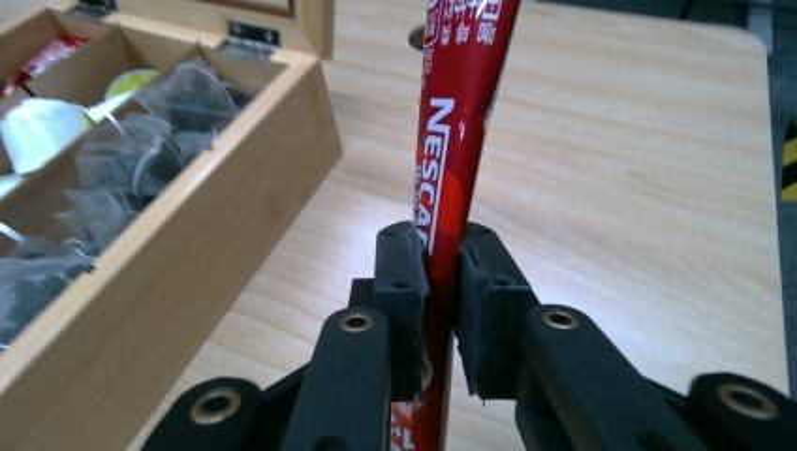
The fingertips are 0.104 m off the table.
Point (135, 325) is 0.047 m above the table.
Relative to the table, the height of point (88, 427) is 0.030 m.
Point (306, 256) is 0.000 m above the table.
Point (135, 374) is 0.027 m above the table.
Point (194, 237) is 0.054 m above the table.
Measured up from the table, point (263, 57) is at 0.073 m.
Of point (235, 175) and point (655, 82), point (235, 175) is higher.
